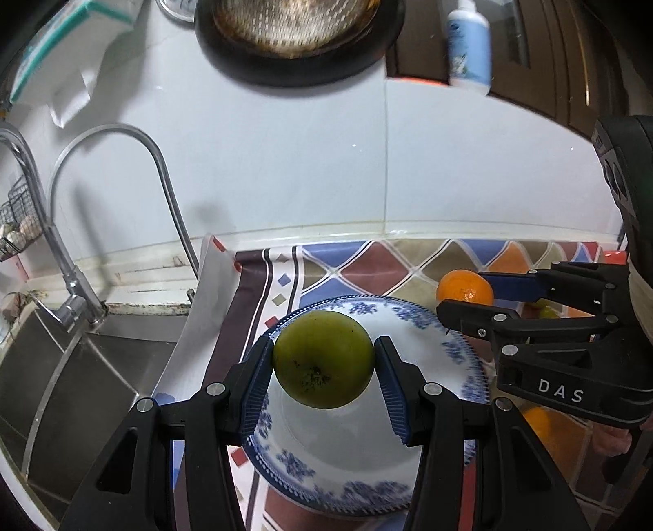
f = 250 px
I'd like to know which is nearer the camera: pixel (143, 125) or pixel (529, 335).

Pixel (529, 335)

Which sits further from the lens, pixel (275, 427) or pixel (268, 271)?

Pixel (268, 271)

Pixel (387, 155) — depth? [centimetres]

Approximately 26.7 centimetres

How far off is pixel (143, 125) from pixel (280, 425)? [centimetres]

Approximately 38.0 centimetres

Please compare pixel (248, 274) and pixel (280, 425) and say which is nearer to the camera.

Pixel (280, 425)

